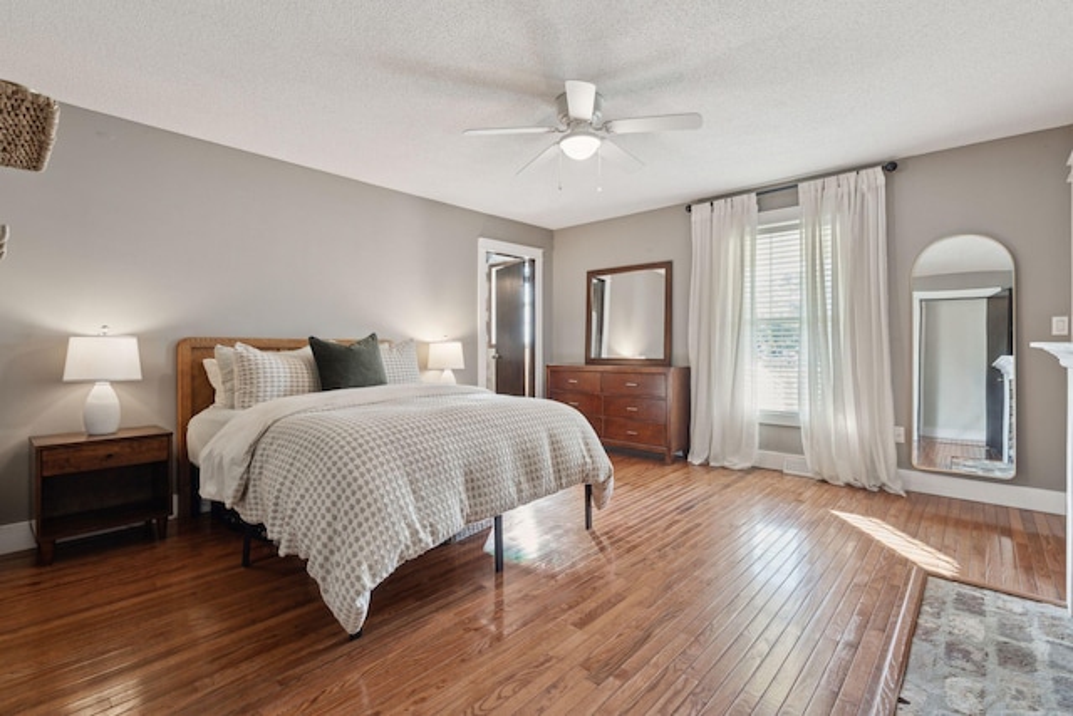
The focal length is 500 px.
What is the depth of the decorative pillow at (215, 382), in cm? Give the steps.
Edges: (208, 358), (221, 407)
Physical span ≈ 32.6 cm
Apparent span = sqrt((221 - 208)^2 + (407 - 358)^2) = 51 px
Distance from the camera = focal length * physical span / apparent span = 500 * 32.6 / 51 = 319.6 cm
